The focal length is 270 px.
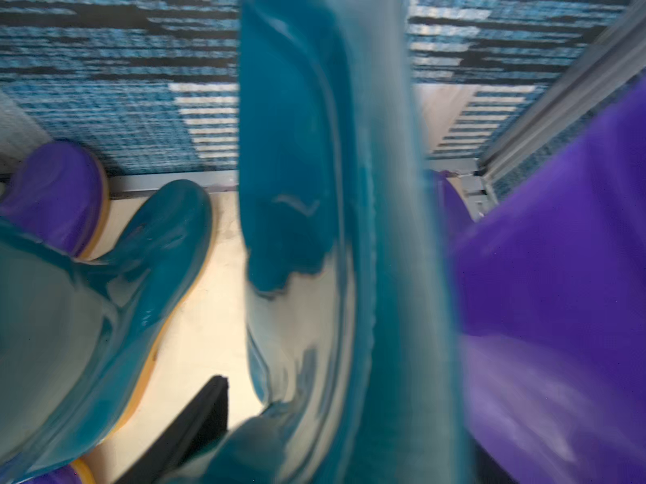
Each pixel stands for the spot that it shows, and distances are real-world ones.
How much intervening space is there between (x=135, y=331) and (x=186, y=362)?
0.222ft

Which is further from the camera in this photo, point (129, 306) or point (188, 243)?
point (188, 243)

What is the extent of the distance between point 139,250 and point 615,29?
1.564 feet

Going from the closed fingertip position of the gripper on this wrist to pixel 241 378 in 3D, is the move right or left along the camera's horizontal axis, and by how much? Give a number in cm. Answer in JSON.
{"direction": "left", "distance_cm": 8.1}

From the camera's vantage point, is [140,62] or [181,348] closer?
[140,62]

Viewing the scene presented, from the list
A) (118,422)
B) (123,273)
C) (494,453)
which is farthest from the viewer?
(118,422)

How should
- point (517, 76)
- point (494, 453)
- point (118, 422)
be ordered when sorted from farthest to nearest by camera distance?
point (517, 76) > point (118, 422) > point (494, 453)

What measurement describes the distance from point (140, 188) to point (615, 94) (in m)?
0.54

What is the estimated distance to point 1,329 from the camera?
0.12 m

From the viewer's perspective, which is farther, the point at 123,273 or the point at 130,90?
the point at 130,90

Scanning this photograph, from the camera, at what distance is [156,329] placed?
24.6 centimetres

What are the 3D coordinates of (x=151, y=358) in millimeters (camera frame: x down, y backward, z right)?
(106, -260, -167)

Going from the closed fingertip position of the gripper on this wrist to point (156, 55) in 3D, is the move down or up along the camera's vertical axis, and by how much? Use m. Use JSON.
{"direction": "up", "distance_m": 0.199}

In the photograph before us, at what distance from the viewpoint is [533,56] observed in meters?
0.28

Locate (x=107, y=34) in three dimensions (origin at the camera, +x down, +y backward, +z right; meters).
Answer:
(-0.152, -0.207, -0.170)

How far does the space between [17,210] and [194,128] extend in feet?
0.59

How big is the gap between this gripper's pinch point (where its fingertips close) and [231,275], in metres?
0.23

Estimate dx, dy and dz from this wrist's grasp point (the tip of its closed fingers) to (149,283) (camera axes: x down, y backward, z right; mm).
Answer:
(-16, -139, -151)

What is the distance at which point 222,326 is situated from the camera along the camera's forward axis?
28.7cm

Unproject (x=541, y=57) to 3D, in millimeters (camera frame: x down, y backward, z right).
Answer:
(-175, -281, 221)

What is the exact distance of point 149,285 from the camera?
235mm

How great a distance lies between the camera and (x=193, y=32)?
21.5 centimetres

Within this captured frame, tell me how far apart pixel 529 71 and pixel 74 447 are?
1.687 ft

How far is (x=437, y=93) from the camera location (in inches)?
12.10

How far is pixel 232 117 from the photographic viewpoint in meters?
0.29

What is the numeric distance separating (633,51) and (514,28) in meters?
0.11

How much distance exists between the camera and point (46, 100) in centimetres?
24.6
